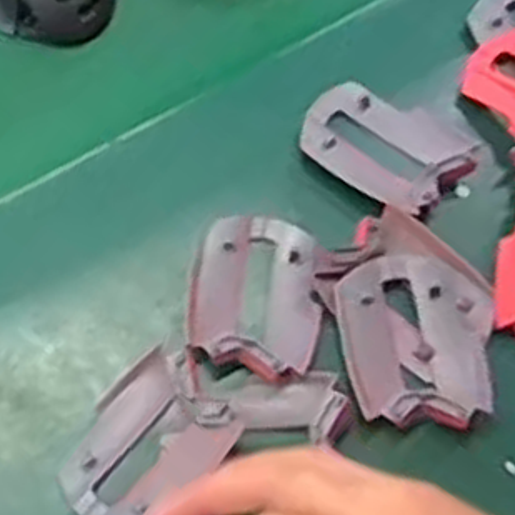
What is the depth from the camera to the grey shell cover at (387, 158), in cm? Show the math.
Opposite edges: (308, 107), (460, 183)
True span across the view ≈ 8.4 cm
Span in pixels = √((460 - 308)² + (183 - 107)²) = 170 px
Focal length ≈ 1130 px
Depth = focal length · true span / span in pixels = 1130 · 8.4 / 170 = 55.8 cm
